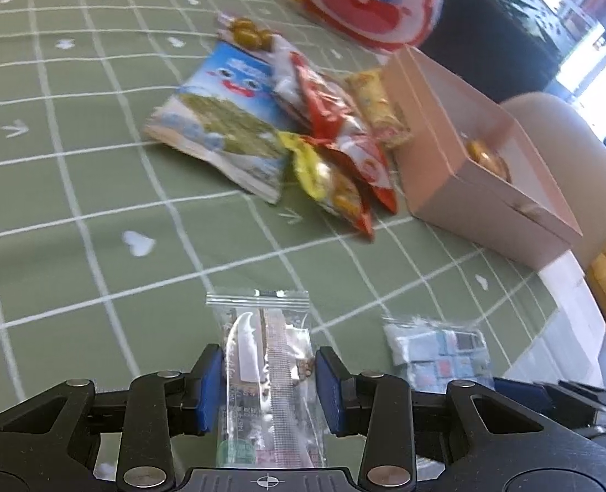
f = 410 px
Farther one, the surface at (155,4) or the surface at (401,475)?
The surface at (155,4)
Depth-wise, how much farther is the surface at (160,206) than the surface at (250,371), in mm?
About 79 mm
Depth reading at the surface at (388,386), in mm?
About 96 mm
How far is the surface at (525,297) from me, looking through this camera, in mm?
About 356 mm
